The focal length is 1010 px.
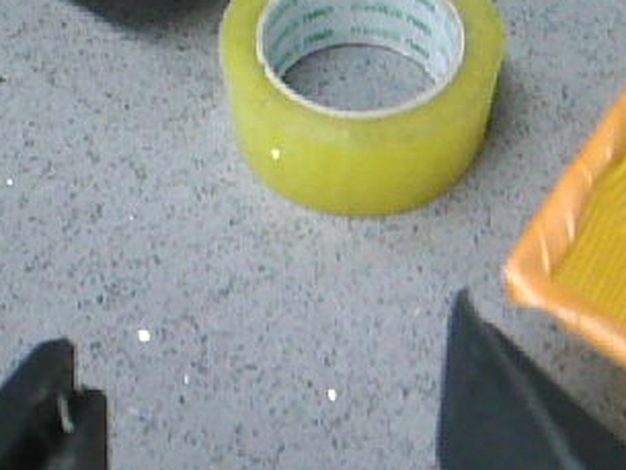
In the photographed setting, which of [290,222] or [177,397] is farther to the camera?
[290,222]

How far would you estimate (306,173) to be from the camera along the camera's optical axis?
0.39 metres

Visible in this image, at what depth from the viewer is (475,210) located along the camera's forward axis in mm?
409

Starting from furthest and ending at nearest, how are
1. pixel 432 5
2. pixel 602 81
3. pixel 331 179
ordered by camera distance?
pixel 602 81
pixel 432 5
pixel 331 179

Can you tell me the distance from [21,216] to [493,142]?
0.649 ft

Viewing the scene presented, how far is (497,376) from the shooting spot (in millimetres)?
101

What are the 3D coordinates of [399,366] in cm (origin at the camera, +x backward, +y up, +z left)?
(-37.4, -4.7, -3.1)

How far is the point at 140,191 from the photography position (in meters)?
0.41

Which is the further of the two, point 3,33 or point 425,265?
point 3,33

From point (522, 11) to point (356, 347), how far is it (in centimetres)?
18.6

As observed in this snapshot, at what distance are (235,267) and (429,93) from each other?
10.1 centimetres

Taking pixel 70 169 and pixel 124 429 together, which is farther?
pixel 70 169

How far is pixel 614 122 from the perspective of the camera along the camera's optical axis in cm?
33.6

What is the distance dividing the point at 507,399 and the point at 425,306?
292 mm

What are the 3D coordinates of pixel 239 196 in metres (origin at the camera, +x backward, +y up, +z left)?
(-0.413, 0.016, 0.030)

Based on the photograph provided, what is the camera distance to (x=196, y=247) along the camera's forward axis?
40.0 centimetres

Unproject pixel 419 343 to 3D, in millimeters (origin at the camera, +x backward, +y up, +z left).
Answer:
(-379, -39, -39)

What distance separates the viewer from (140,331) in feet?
1.25

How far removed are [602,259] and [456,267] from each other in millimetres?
75

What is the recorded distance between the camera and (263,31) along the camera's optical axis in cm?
39.9

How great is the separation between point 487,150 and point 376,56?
0.225ft

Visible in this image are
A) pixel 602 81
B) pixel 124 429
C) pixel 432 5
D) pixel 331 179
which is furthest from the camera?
pixel 602 81

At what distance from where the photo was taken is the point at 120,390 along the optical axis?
36.9 centimetres
